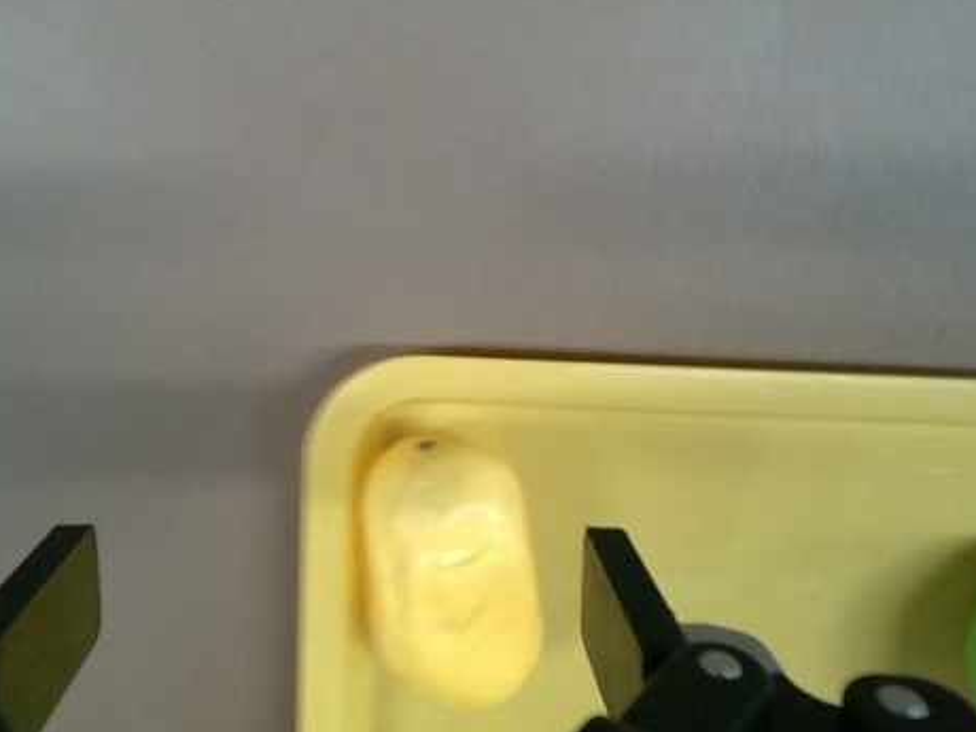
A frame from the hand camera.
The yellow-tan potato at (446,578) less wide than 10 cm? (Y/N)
Y
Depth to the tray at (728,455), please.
26.0 cm, roughly.
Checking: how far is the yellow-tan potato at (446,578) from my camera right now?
About 23.6 cm.
